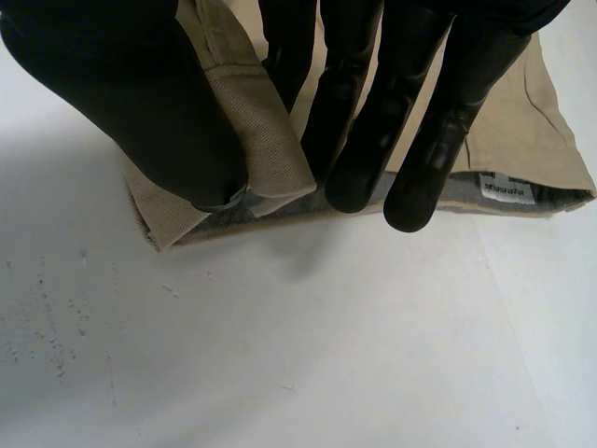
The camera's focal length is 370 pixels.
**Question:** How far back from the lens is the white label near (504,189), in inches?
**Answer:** 10.8 inches

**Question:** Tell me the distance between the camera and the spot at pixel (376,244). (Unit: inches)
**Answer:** 7.7 inches

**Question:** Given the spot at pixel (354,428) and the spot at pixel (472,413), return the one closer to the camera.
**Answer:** The spot at pixel (354,428)

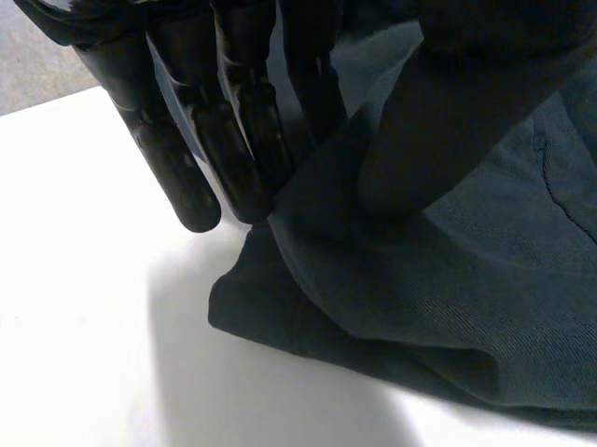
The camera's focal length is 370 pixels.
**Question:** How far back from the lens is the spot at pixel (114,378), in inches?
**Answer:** 8.1 inches

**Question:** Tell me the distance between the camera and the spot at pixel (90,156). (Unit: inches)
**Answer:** 13.0 inches

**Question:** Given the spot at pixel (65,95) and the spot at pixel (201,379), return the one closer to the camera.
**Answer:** The spot at pixel (201,379)

